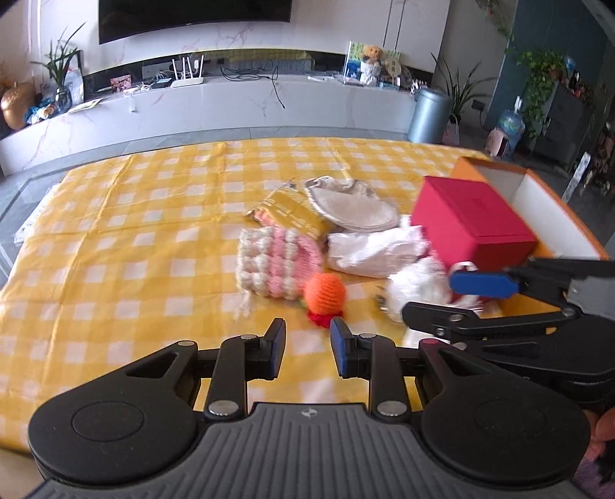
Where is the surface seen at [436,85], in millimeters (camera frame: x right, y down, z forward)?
(1012, -1376, 1840)

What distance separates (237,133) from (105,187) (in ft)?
4.157

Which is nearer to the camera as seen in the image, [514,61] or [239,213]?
[239,213]

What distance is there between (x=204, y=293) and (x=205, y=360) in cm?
22.6

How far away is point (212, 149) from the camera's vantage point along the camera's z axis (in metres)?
0.540

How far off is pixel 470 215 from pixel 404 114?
1.843m

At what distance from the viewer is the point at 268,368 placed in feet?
0.321

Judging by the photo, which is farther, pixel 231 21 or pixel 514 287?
pixel 231 21

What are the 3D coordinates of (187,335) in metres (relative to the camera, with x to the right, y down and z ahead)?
(-0.124, 0.079, 0.265)

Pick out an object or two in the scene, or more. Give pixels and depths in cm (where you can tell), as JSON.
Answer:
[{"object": "yellow patterned fabric", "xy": [294, 213], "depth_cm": 36.0}, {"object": "dark screen", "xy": [191, 15]}, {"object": "open orange box", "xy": [538, 199], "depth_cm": 41.9}, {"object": "red box", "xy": [472, 230], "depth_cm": 24.8}, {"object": "crocheted orange ball", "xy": [324, 291], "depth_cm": 27.4}]

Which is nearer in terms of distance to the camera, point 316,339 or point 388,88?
point 316,339

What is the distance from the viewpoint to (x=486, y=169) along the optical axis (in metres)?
0.416

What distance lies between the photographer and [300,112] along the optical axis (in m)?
1.621

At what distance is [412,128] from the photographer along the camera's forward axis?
5.745ft

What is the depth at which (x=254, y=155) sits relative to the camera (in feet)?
1.748

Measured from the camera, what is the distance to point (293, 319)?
0.968 feet

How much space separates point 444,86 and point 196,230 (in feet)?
7.719

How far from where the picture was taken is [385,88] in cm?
163.4
